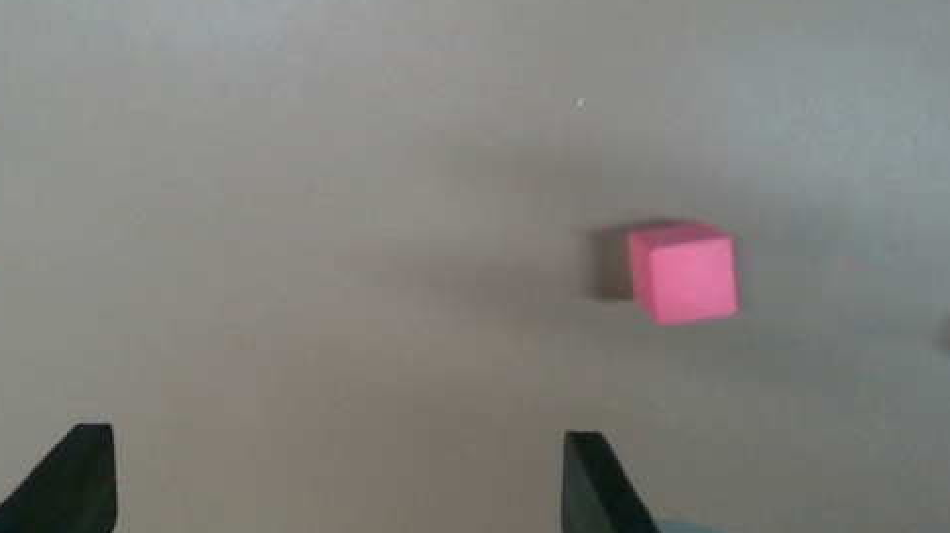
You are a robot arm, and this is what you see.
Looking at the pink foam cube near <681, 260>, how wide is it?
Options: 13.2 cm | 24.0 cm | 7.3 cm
7.3 cm
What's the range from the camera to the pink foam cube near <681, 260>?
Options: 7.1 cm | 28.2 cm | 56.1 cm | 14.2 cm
56.1 cm
